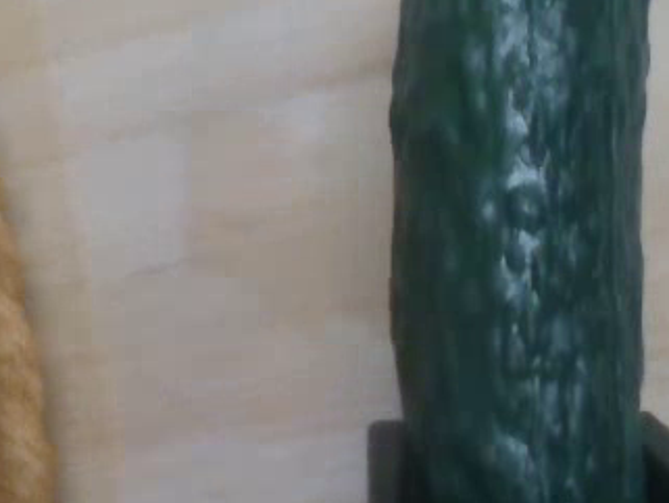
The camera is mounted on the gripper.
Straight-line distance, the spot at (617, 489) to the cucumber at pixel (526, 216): 0.035 metres.
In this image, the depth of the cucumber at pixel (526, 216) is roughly 0.159 metres.
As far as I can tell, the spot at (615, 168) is 0.165 metres from the camera.
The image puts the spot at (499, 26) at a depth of 0.162 metres.
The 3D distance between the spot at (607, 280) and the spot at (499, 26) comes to 0.035 metres.
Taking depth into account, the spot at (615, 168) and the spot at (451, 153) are 0.022 metres apart.
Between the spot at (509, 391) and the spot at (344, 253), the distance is 0.124 metres.
